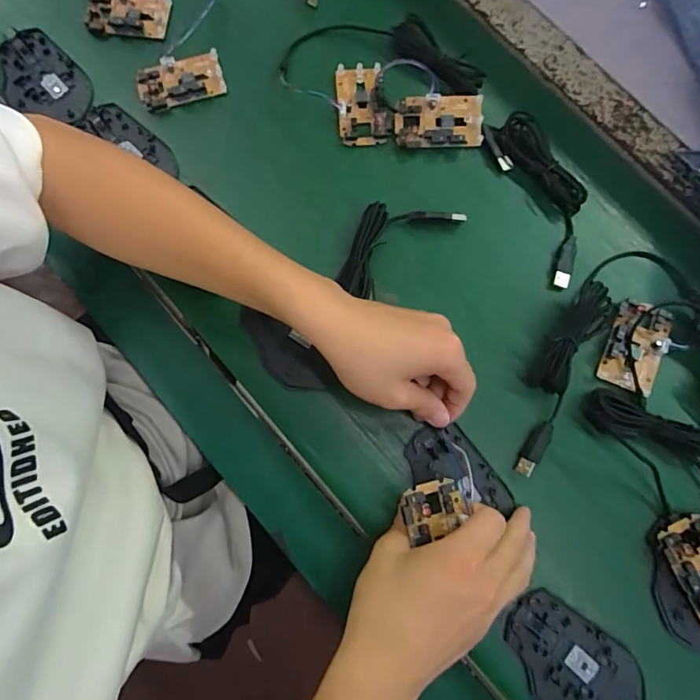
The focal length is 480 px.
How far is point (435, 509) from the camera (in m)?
0.333
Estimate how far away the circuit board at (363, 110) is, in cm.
44.6
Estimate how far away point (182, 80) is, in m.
0.444
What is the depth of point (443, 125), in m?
0.430
